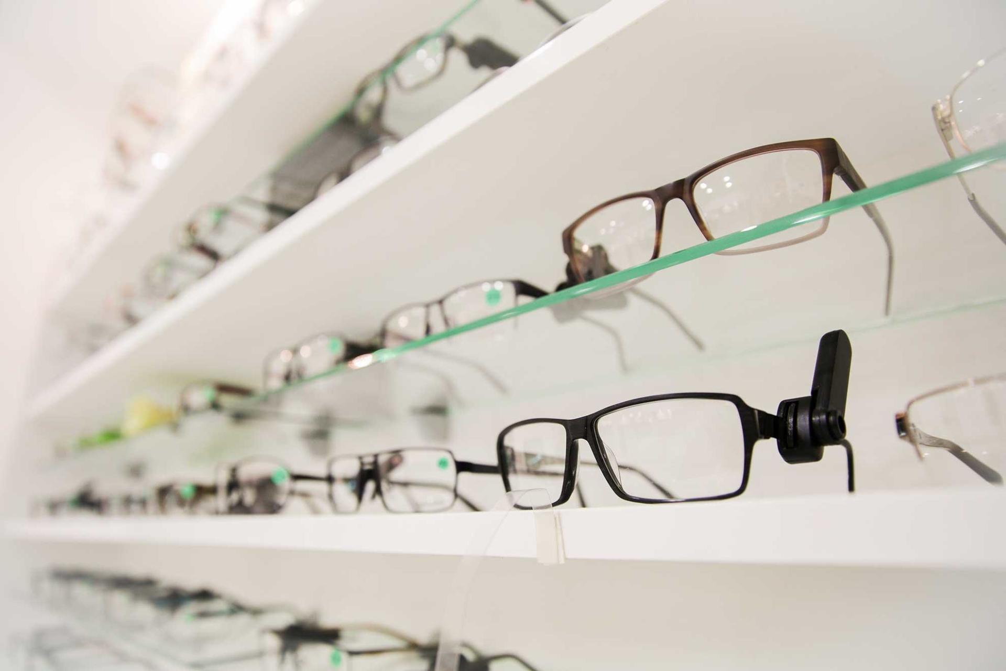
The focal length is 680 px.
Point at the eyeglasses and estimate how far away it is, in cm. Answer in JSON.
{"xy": [681, 440], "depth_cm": 29.5}
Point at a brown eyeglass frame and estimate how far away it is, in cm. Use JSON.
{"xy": [686, 195], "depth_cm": 31.2}
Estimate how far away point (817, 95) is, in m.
0.335
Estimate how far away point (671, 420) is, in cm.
29.7
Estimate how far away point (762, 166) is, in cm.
29.7
